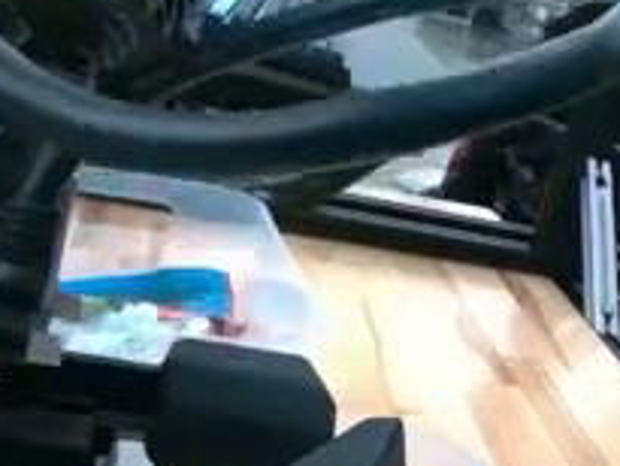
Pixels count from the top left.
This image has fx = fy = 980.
Query: What's the camera's distance to the point at (234,322), in millimetres? Digits only.
Result: 516
Query: camera to the point at (558,234) distance pls
I need it in millimetres. Digits only.
Result: 862
Query: How far away does the point at (370,367) sit from the point where this was shot, in millimetres? Digits only.
Result: 608
Query: Tell me the distance between the camera and the point at (13,431). I need it in millimetres. Digits only.
Result: 212
Query: Could you estimate how far the point at (464,210) is from the camera, in millimetres? Digits only.
Result: 918
Query: what is distance of the point at (37,370) to the camera
I need it in millimetres. Digits only.
Result: 212
Query: From the camera, how far is the point at (506,252), in millimetres? Digits only.
Result: 871
